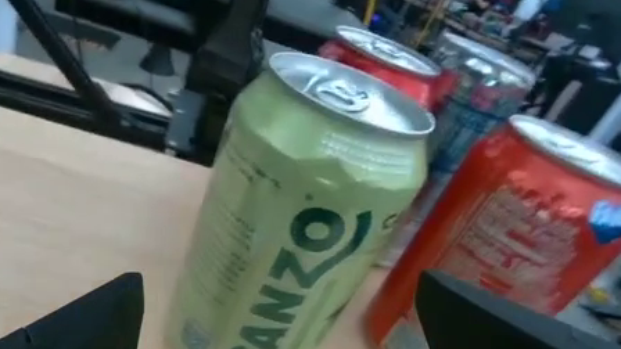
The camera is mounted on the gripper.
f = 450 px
Splitting the image down the middle, would the right piece hold more or less of the red can seen at (x=510, y=249) than the left piece?
(A) less
(B) more
B
If I widen the canvas only on the side opposite where the red can seen at (x=510, y=249) lies relative to the gripper, do I extend the left or right edge?
(A) left
(B) right
A
